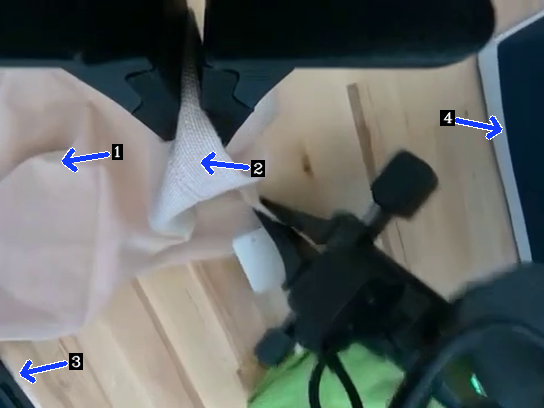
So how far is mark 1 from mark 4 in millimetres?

357 mm

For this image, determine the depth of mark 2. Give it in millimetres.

87 mm

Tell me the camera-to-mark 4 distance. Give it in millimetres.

339 mm

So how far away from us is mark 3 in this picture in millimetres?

312 mm

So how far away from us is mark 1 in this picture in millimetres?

232 mm

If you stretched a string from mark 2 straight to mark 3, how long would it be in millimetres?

349 mm

